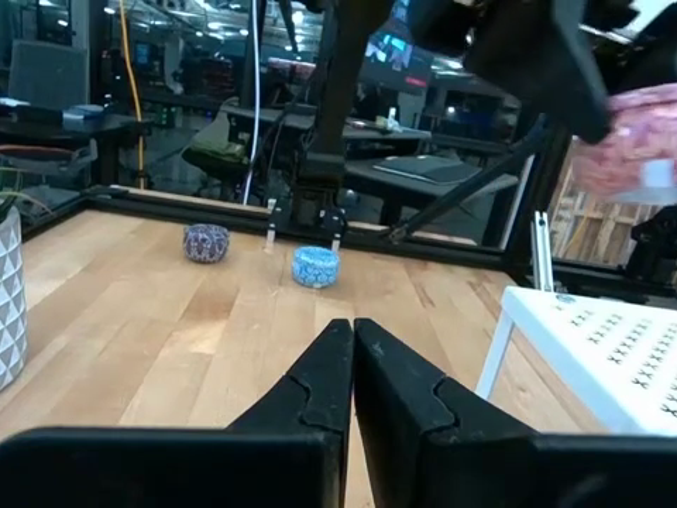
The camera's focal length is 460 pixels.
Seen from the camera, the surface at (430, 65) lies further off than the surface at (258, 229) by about 2.8 feet.
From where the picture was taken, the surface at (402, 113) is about 5.3 feet away.
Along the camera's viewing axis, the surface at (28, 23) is 9.9 feet out.
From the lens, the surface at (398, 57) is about 4.7 feet away.
